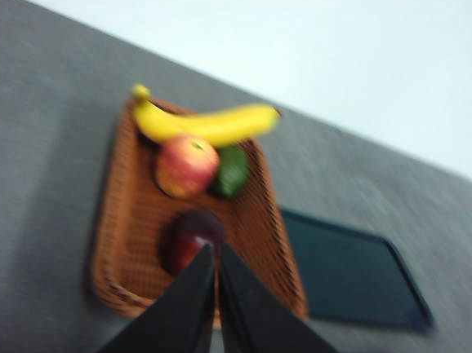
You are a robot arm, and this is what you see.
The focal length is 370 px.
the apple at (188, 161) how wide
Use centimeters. Something like 6.7 cm.
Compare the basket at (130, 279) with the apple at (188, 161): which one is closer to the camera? The basket, by the look of it.
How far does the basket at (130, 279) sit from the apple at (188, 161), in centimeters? Approximately 13.4 cm.
